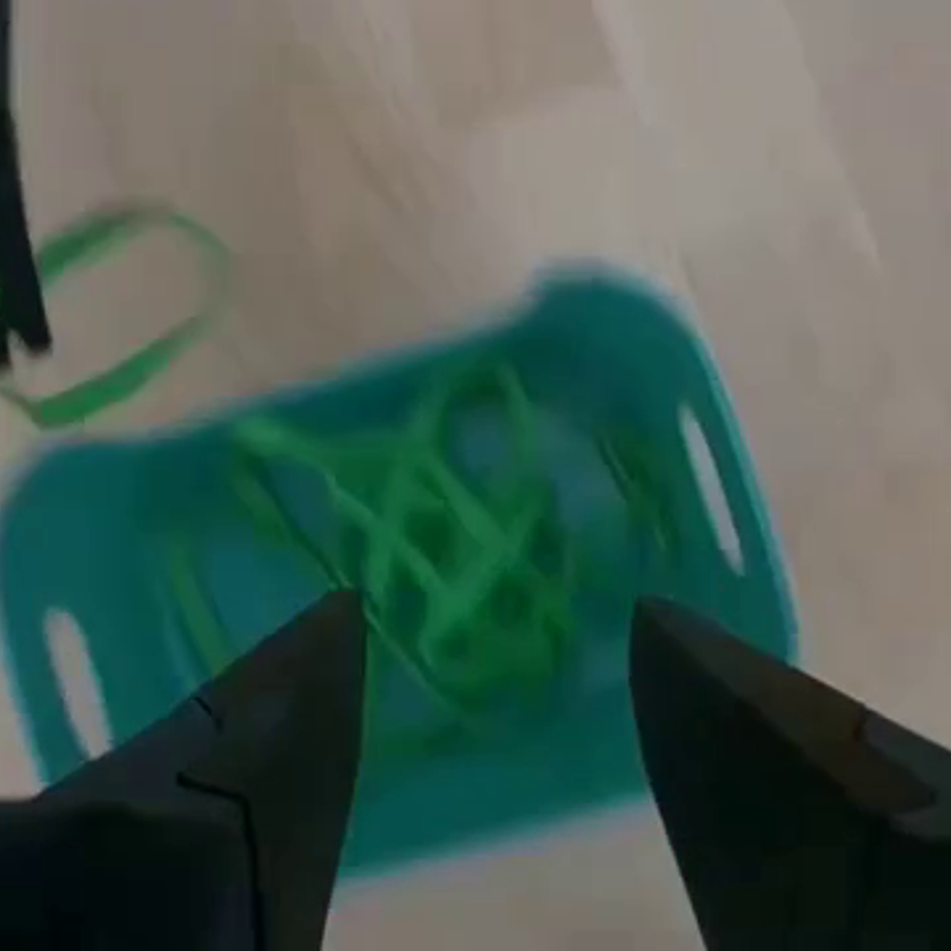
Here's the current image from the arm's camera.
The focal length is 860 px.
How far would my fingertips travel in a straight line to get to the teal basket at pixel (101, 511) in m? Roughly is fine. Use a full sentence. -> The Euclidean distance from the gripper fingertips to the teal basket is 0.13 m.
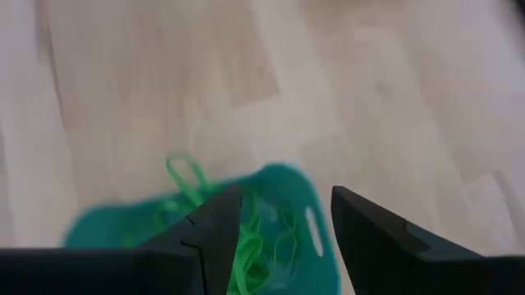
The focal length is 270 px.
How far would my fingertips travel in a straight line to get to the teal basket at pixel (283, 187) in m? Roughly is fine. Use a full sentence. -> The Euclidean distance from the gripper fingertips to the teal basket is 0.10 m.
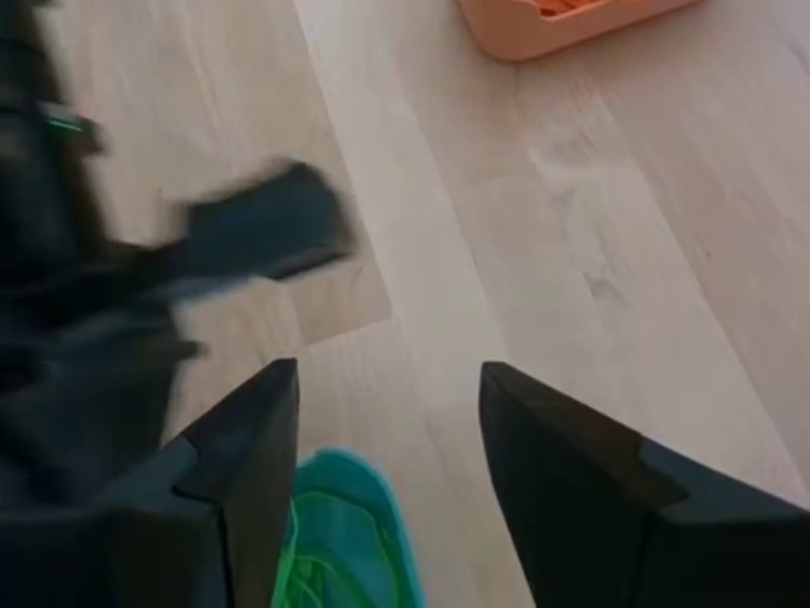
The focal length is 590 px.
How far would my fingertips travel in a straight line to get to the orange basket at pixel (517, 33) in m? Roughly is fine. Use a full sentence. -> The Euclidean distance from the gripper fingertips to the orange basket at pixel (517, 33) is 0.25 m.
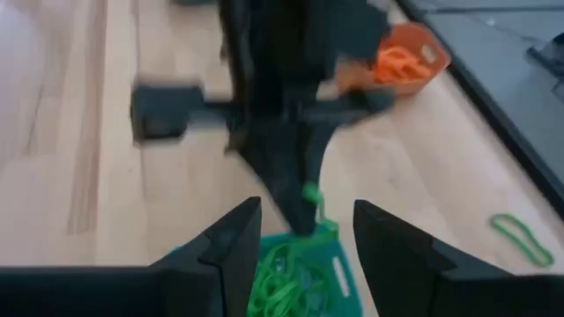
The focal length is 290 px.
How far would my fingertips travel in a straight line to get to the teal basket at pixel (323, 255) in m? Roughly is fine. Use a full sentence. -> The Euclidean distance from the gripper fingertips to the teal basket is 0.18 m.
